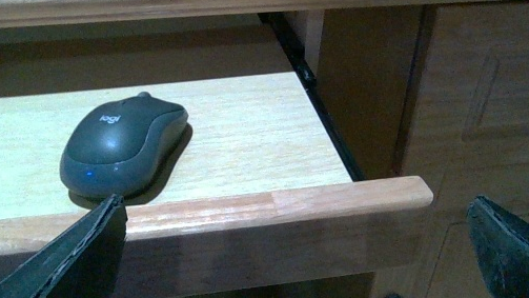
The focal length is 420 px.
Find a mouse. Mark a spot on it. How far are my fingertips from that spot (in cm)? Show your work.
Where the fingertips would meet: at (292, 211), depth ≈ 10.0 cm
Mouse: at (123, 144), depth ≈ 21.7 cm
Forward = object depth - fingertip depth = 21.7 - 10.0 = 11.7 cm
Right of the fingertips ≈ -7.8 cm
Down from the fingertips ≈ -0.8 cm
Straight-line distance = √(forward² + right² + down²) = √(11.7² + (-7.8)² + (-0.8)²) = 14.1 cm
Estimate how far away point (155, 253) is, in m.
0.183
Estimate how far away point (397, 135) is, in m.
0.454
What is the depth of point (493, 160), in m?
0.463
